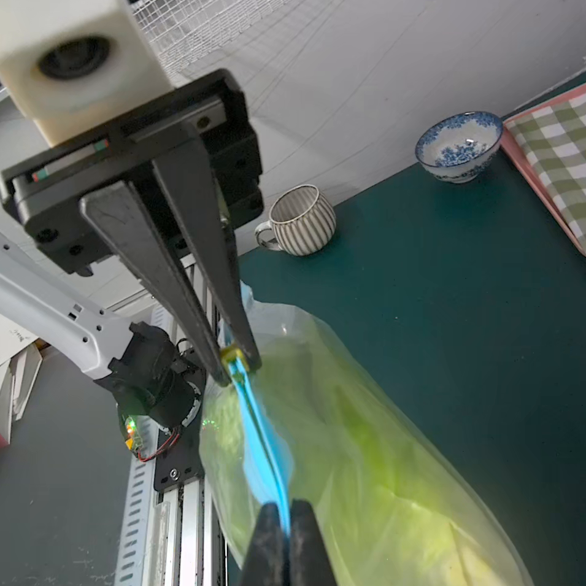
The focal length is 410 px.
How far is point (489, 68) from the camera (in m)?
0.652
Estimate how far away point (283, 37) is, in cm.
59.6
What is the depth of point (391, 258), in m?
0.607
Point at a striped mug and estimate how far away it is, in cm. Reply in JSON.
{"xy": [300, 223], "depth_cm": 63.6}
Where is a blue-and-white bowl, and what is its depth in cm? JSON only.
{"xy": [468, 154], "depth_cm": 62.9}
